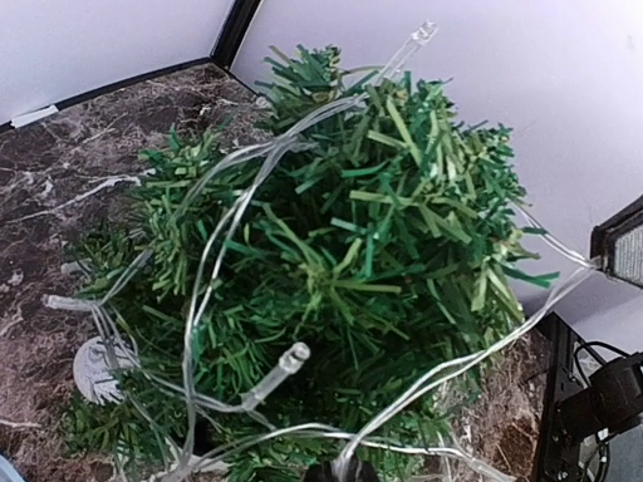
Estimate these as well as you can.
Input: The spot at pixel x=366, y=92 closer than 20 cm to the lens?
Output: Yes.
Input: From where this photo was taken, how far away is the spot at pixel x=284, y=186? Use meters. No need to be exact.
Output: 0.12 m.
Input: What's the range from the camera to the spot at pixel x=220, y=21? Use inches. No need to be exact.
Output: 25 in.
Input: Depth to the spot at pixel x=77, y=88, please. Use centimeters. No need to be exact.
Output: 48 cm.
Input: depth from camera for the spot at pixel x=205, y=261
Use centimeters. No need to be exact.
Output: 10 cm.
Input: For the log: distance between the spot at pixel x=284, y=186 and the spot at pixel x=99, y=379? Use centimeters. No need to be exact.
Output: 22 cm.
